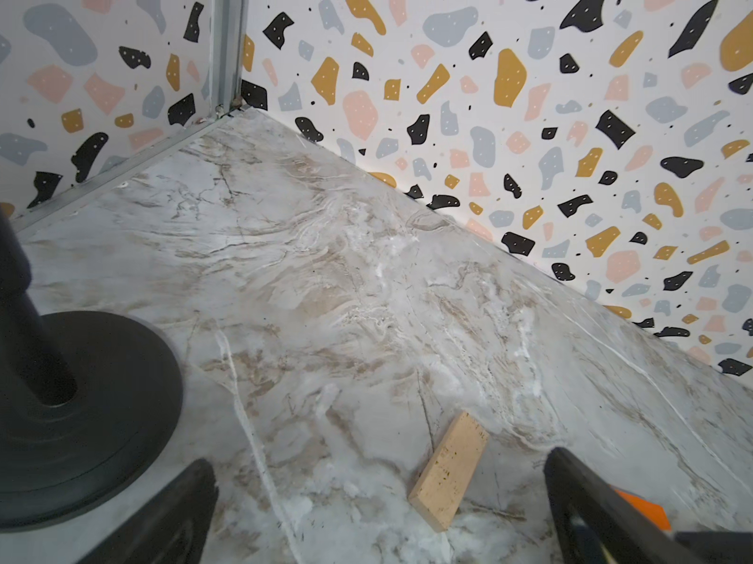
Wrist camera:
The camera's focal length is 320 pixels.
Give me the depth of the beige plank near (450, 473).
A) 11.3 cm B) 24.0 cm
B)
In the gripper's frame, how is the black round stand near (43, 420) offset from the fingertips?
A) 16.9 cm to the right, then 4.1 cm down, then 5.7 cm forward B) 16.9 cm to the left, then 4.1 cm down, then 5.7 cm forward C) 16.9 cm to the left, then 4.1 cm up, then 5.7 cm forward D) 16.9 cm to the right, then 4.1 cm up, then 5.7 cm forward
B)
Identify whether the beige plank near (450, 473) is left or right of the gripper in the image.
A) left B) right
B)
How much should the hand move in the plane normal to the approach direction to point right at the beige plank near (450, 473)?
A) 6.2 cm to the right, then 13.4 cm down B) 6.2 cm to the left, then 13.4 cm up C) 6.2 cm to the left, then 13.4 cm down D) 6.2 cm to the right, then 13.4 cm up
A)
